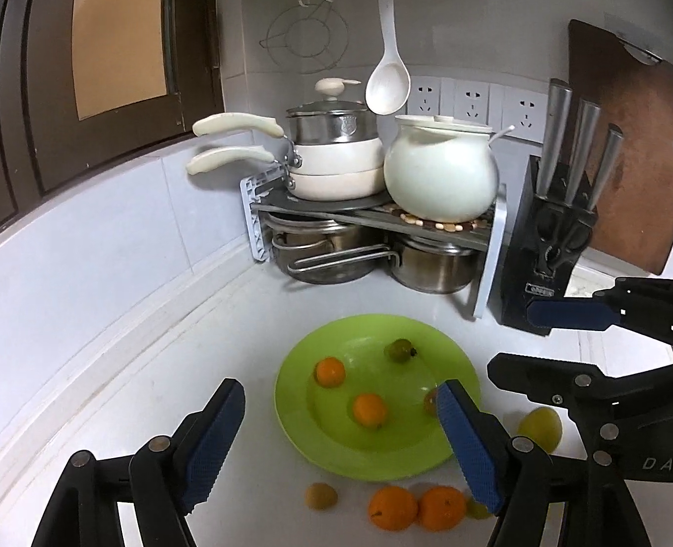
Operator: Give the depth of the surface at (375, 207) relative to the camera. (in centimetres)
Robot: 42.9cm
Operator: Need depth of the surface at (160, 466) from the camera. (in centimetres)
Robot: 5.9cm
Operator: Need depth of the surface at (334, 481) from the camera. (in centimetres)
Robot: 23.0cm
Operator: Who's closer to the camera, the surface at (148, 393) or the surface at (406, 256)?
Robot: the surface at (148, 393)
